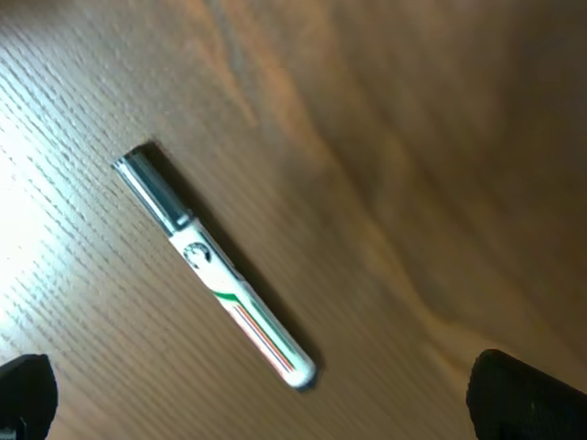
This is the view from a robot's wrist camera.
### I'm trying to figure out if point x=491, y=342 or point x=454, y=11 is closer to the camera. Which?
point x=454, y=11

### Determine the distance from point x=478, y=420 to point x=103, y=169. Report lengths in cm.
16.2

### Depth-wise, point x=347, y=437 or point x=478, y=420: which comes first?
point x=478, y=420

### As seen in the photo, which lies farther from the camera: point x=265, y=247 or point x=565, y=348?
point x=565, y=348

### Given 9.6 centimetres, is point x=103, y=169 nearer the camera than that?
no

